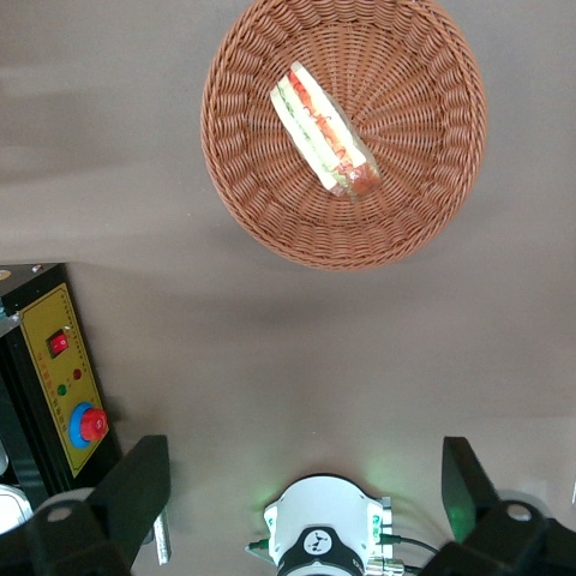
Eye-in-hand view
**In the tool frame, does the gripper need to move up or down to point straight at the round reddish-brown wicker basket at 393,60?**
up

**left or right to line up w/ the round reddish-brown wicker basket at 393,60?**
right

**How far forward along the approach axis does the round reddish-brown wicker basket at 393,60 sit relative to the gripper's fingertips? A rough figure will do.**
roughly 37 centimetres

